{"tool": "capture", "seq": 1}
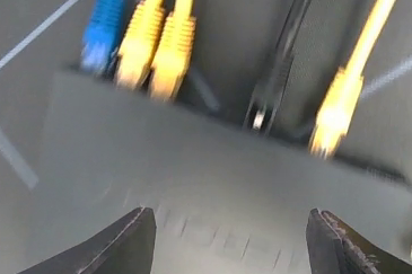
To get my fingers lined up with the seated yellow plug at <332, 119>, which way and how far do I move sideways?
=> right 0.041 m
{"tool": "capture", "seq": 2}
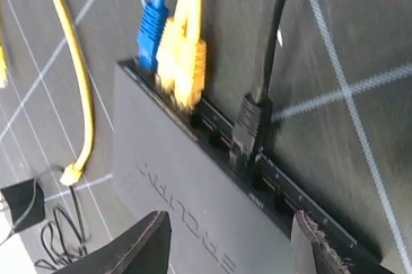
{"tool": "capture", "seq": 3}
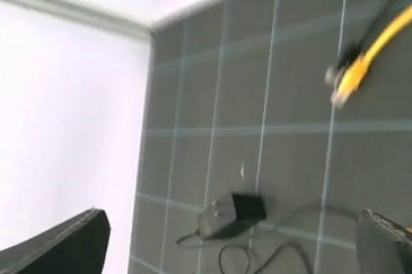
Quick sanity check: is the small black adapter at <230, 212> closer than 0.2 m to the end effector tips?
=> no
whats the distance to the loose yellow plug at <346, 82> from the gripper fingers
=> 0.286 m
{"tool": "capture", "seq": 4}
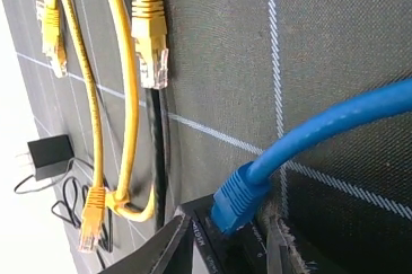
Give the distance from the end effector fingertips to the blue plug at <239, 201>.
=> 0.015 m
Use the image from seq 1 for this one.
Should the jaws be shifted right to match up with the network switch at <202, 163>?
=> no
